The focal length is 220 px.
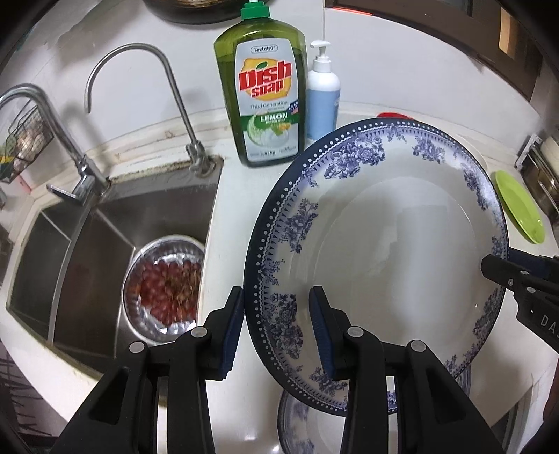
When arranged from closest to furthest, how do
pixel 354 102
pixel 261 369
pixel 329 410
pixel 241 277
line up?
1. pixel 329 410
2. pixel 261 369
3. pixel 241 277
4. pixel 354 102

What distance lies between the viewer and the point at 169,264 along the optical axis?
1.255 feet

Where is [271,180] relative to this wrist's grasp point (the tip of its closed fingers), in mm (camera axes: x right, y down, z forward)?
(-7, -116, 168)

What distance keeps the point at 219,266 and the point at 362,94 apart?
37.0cm

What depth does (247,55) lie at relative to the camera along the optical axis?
16.5 cm

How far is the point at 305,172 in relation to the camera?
0.365 ft

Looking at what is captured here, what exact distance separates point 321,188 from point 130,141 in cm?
45.1

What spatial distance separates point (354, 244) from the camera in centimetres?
12.4

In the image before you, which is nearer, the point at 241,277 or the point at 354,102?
the point at 241,277

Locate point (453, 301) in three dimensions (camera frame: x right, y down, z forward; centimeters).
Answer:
(12.9, 4.7, 11.1)

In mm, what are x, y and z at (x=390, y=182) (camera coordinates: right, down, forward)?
(72, -35, 120)

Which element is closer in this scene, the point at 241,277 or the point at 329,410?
the point at 329,410

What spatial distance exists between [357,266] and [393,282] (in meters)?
0.03

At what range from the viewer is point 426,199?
12.1 centimetres

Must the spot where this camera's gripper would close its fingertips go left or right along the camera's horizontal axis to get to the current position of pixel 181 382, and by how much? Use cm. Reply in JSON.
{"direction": "left", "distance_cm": 3.0}

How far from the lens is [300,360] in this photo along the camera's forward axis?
0.11m

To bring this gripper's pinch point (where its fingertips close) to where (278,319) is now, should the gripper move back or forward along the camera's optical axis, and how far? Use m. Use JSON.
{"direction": "back", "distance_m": 0.019}

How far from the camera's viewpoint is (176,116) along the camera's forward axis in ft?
1.08

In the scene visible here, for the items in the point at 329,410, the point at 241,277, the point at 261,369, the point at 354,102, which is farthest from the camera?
the point at 354,102

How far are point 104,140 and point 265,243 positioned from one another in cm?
49.9

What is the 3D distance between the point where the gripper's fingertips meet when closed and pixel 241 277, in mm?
102

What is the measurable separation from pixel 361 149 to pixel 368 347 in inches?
4.07

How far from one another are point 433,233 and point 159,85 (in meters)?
0.44

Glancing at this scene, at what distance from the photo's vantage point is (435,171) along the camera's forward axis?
0.12 meters

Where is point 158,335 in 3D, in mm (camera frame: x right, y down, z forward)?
(-237, 196, 345)

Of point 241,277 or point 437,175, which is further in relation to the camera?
point 241,277

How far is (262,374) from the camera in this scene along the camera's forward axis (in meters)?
0.17
